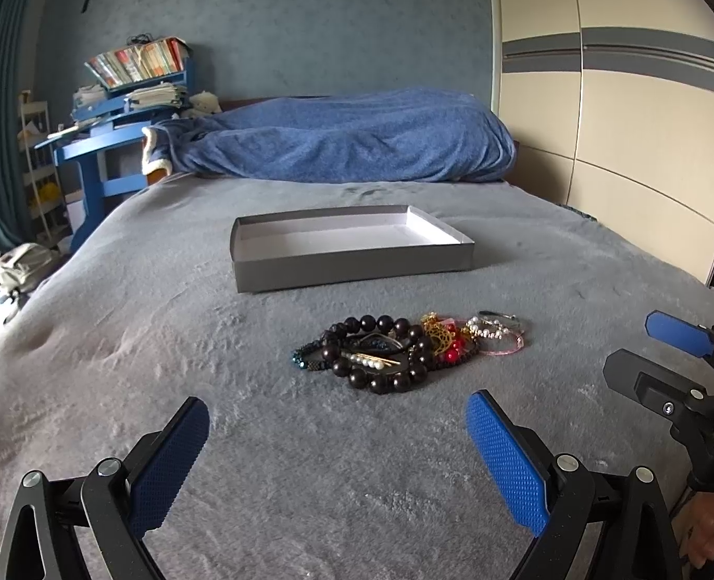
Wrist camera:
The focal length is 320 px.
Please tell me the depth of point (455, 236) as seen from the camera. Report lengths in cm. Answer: 42.9 centimetres
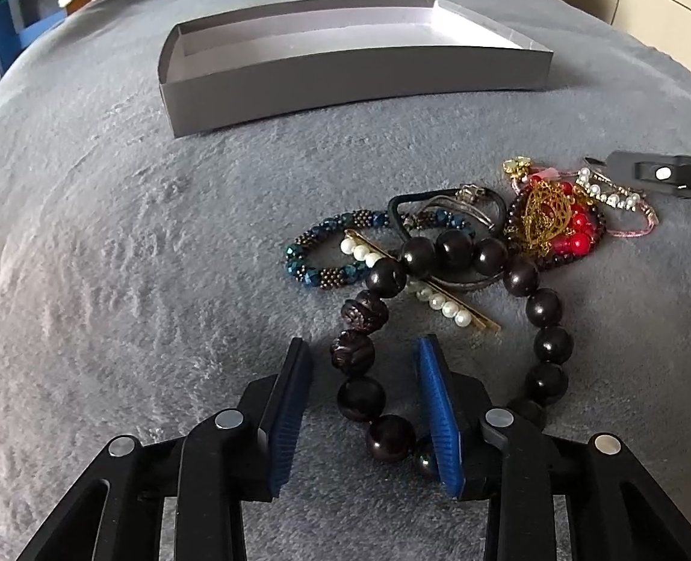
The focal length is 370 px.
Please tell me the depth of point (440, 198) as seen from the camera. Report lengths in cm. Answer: 15.7 centimetres
